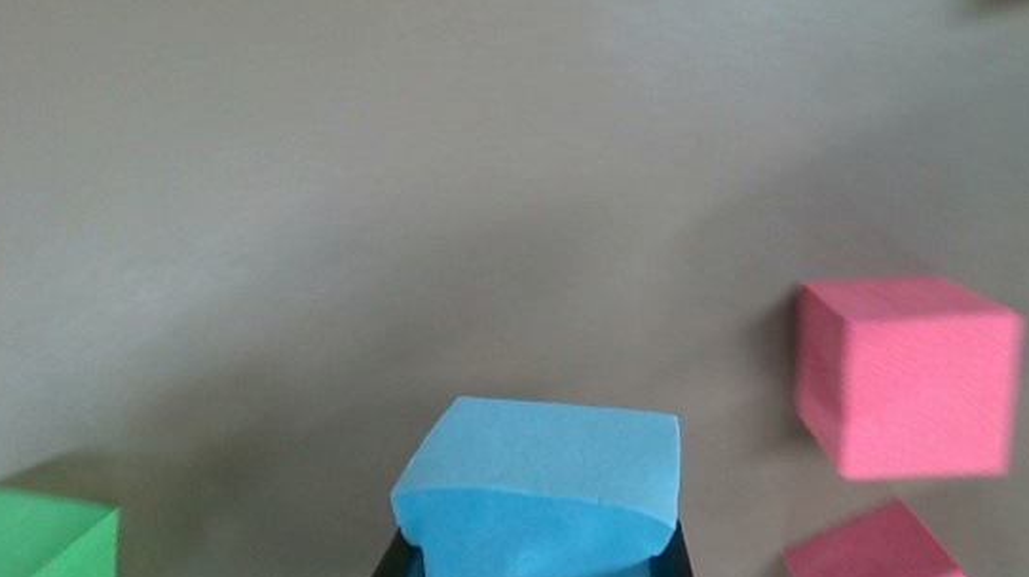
Question: Measured side to side, is the red block at (908, 378) larger than 20 cm? Reply YES or NO.
Answer: NO

Question: closest to cam between the light blue block at (536, 562) and the red block at (908, 378)? Reply in plain English.
Answer: Closer: the light blue block

